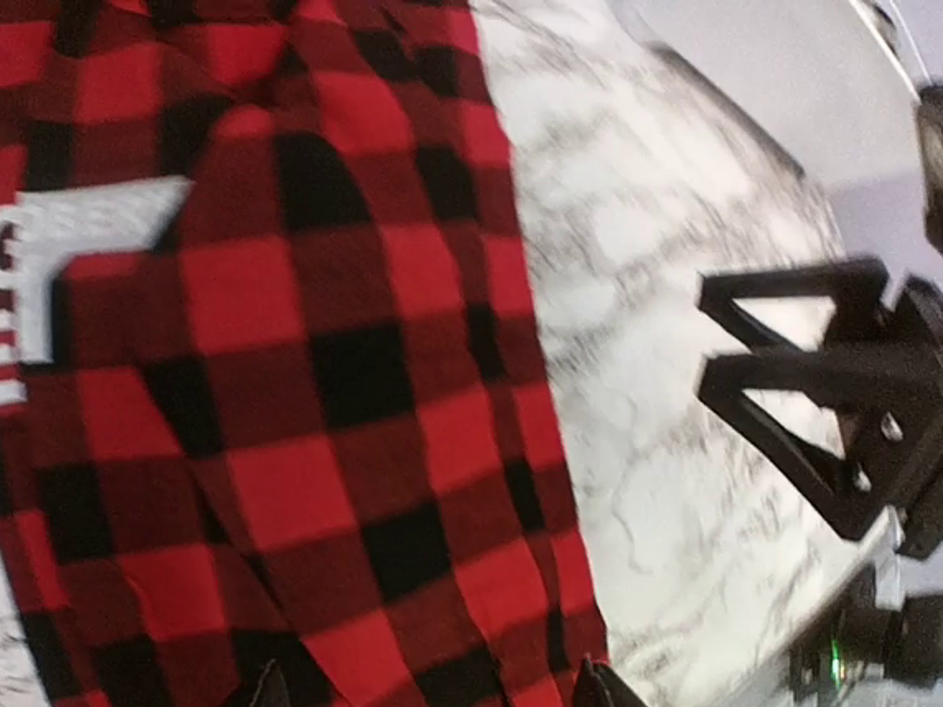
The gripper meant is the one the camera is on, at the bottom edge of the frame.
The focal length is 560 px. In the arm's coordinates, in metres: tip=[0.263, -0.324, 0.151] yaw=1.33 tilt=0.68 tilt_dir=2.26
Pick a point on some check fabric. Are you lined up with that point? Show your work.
Check fabric: at (281, 449)
Spot straight below the gripper: (293, 573)
Offset right in the image: about -0.005 m
Offset up in the image: about 0.048 m
Image right, in the arm's axes = (cos(yaw), sin(yaw)) = (cos(1.33), sin(1.33)) = (0.238, 0.971)
Image up, in the arm's axes = (-sin(yaw), cos(yaw)) = (-0.971, 0.238)
Move = offset right * image right + offset up * image up = -0.005 * (0.238, 0.971) + 0.048 * (-0.971, 0.238) = (-0.048, 0.007) m
Target = tip + move = (0.263, -0.324) + (-0.048, 0.007) = (0.215, -0.317) m
Length of the move = sqrt((-0.048)^2 + 0.007^2) = 0.049 m
Lined up (within 0.02 m)? 0.049 >= 0.02, so no
